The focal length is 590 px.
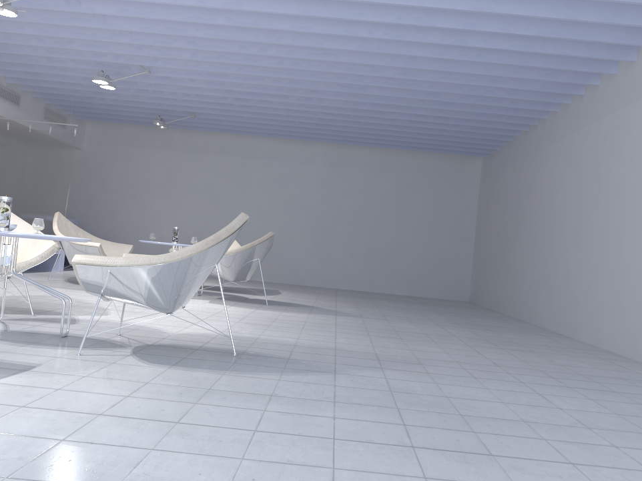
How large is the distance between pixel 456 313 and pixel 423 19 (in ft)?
12.9

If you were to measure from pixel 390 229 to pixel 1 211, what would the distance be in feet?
25.4

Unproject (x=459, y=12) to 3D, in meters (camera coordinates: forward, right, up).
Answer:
(4.67, 1.09, 1.80)

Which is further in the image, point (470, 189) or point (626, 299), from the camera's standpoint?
point (470, 189)

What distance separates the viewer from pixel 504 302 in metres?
8.11

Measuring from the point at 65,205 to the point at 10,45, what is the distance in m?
2.16

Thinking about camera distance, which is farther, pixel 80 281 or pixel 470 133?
pixel 470 133

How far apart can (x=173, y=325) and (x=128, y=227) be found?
6.94 metres

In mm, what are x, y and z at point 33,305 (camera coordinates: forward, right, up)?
(4354, -2105, -474)

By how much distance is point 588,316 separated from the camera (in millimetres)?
5414

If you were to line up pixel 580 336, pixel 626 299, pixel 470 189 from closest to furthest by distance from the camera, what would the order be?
pixel 626 299
pixel 580 336
pixel 470 189

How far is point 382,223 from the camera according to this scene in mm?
10337

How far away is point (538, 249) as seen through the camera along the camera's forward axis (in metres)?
6.96

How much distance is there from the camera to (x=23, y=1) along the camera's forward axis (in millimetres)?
5126

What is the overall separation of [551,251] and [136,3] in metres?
4.88

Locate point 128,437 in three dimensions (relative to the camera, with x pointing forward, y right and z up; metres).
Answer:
(1.71, -0.55, -0.57)

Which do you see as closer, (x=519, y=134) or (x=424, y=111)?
(x=424, y=111)

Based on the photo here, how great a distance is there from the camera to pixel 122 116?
9.70 meters

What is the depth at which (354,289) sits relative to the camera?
33.9 ft

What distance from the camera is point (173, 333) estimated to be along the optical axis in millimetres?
3676

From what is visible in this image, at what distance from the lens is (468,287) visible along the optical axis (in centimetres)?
1027

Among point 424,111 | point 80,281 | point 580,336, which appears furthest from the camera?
point 424,111

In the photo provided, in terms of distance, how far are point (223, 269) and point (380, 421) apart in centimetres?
398
